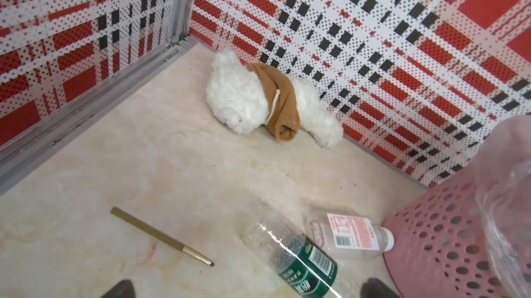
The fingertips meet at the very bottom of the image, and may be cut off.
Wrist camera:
How much more forward travel do the fingers need to be level with the gold pen near (x=161, y=235) in inches? Leave out the unit. Answer: 6.4
Which way is the gold pen near (x=161, y=235) from the fingertips, left or right, and how far in inches? Leave out the unit. Count right as positive. Answer: -4.3
Still short of the plush toy near (x=246, y=98) after the jaws advance 25 inches straight ahead? Return a boolean. Answer: False
